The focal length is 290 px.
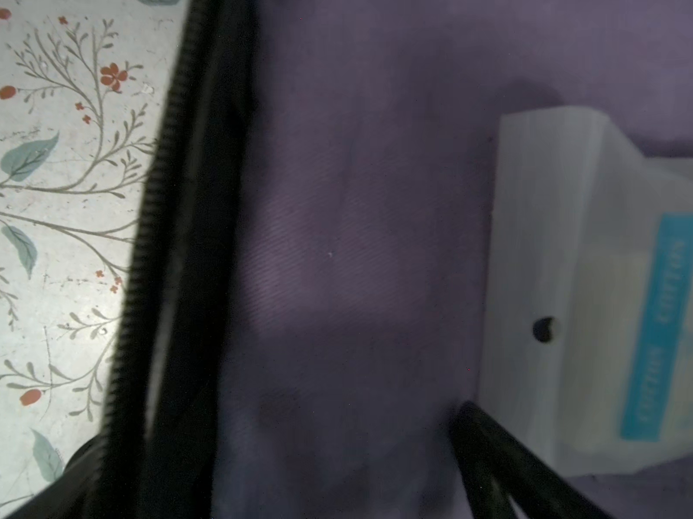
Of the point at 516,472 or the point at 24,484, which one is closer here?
the point at 516,472

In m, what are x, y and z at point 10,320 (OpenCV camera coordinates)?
(-0.177, 0.030, 0.134)

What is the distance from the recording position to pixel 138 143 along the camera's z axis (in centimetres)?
14.4

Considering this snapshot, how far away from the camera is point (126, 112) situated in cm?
14.0

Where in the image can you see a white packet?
[587,269]

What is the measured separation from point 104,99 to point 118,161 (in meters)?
0.03

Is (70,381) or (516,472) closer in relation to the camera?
(516,472)

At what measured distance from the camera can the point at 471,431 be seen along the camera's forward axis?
94mm

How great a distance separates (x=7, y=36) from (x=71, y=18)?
0.101 ft

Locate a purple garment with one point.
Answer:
(340, 202)

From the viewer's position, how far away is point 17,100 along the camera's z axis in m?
0.13

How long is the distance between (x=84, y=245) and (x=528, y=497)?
0.664 ft

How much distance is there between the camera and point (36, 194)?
132mm

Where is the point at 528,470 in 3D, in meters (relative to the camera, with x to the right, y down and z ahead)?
(0.042, 0.046, 0.074)

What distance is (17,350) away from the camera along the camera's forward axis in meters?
0.14

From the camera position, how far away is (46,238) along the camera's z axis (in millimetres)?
135

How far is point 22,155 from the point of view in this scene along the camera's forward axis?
12.9 centimetres

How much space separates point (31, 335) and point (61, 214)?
6.3cm
